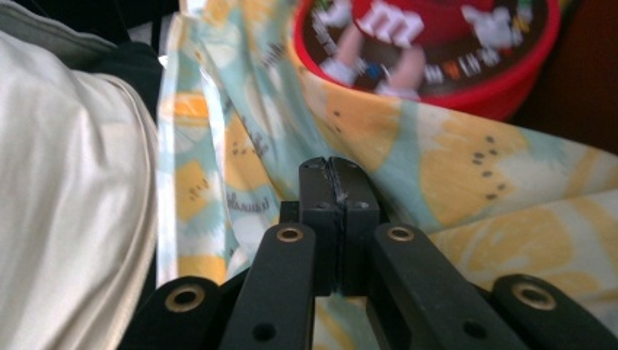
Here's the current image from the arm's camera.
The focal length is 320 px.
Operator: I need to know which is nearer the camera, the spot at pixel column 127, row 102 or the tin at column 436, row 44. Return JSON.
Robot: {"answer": "tin at column 436, row 44"}
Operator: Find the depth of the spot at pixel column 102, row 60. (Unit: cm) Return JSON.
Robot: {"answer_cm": 31.0}
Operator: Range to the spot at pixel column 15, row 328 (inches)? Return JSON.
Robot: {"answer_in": 5.3}
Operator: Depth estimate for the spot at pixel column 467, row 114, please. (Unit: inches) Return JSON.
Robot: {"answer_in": 2.7}
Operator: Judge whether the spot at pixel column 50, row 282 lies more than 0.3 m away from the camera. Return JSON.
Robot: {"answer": false}
